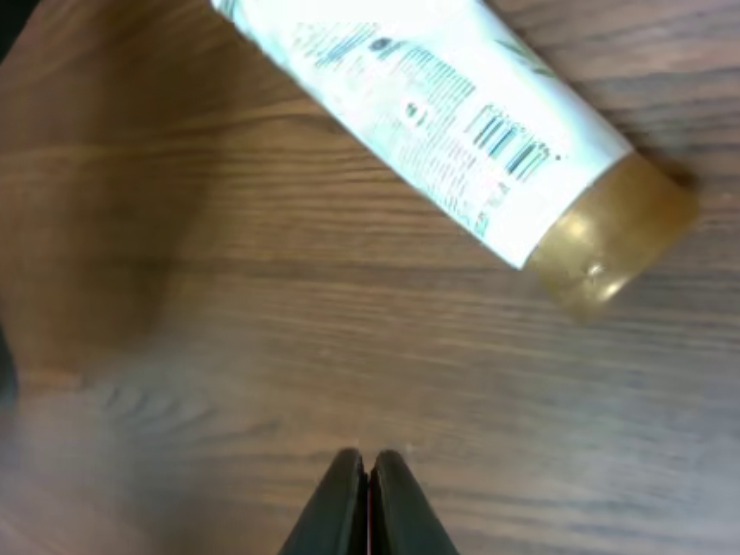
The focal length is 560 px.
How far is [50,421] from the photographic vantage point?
0.460m

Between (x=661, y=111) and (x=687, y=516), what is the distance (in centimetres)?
14.3

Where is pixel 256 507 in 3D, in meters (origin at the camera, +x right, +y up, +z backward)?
(-0.069, -0.140, -0.339)

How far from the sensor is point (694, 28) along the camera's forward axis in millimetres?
162

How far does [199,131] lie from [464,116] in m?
0.166

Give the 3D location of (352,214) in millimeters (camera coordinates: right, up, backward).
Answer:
(-8, 27, -244)

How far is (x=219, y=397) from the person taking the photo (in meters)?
0.329

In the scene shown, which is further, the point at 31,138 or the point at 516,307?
the point at 31,138

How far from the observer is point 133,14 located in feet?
0.925

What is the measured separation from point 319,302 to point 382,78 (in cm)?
12.3

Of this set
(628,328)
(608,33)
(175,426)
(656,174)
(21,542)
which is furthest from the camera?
(21,542)

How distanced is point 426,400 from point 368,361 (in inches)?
1.29

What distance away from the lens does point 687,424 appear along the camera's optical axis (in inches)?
7.62

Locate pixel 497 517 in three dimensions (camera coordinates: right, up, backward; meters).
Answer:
(0.056, -0.106, -0.246)

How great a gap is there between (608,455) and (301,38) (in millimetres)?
189

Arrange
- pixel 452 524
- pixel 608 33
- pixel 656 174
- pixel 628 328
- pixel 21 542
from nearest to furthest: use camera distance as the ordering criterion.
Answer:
pixel 656 174 → pixel 608 33 → pixel 628 328 → pixel 452 524 → pixel 21 542

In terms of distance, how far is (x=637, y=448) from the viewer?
20.5 cm

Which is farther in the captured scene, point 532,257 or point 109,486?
point 109,486

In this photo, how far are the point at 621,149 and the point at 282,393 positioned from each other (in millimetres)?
210

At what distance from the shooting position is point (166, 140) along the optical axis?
0.294m

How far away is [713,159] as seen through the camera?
16.9 cm

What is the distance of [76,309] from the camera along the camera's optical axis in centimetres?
39.0
